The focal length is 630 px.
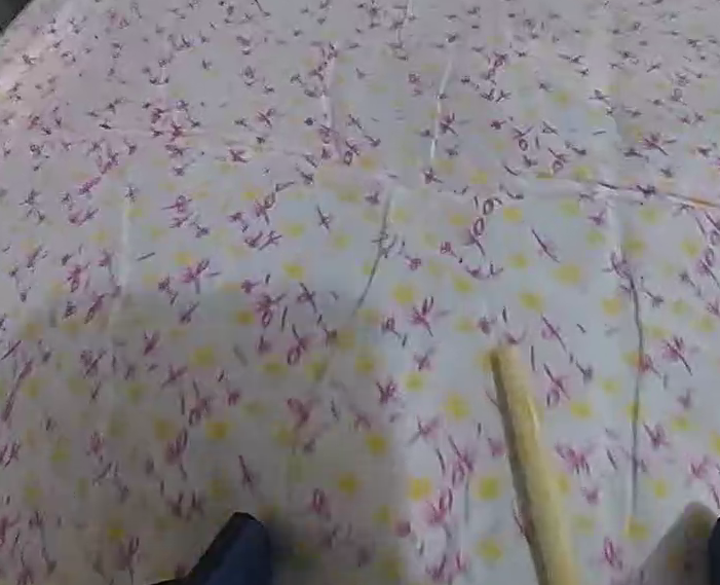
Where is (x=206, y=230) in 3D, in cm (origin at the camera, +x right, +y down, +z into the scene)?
(-4.0, -1.6, 16.0)

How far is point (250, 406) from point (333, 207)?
0.06 m

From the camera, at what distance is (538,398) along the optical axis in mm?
121

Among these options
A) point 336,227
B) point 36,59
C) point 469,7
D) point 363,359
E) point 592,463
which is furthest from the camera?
point 36,59

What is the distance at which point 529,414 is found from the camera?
119mm

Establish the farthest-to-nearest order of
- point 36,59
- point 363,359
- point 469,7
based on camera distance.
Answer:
point 36,59, point 469,7, point 363,359

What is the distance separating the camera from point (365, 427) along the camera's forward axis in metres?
0.12

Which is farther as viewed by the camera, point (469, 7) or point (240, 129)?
point (469, 7)

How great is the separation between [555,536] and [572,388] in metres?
0.03

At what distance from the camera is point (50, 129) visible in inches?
7.82

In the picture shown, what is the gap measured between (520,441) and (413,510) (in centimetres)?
2.5

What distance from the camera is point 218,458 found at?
12.5 centimetres

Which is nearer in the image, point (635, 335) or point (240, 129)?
point (635, 335)

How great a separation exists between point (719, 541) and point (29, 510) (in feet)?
0.47

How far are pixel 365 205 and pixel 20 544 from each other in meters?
0.12

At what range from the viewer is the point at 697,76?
0.17m

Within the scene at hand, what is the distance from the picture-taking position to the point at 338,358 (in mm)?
133

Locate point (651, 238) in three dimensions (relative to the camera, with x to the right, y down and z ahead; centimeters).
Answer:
(6.8, -1.4, 13.9)

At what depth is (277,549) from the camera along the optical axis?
0.11 meters

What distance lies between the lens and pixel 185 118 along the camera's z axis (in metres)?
0.19

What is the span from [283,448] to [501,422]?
44mm

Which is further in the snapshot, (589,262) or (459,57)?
(459,57)

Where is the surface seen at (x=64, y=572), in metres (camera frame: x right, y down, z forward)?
(-0.066, 0.056, 0.116)
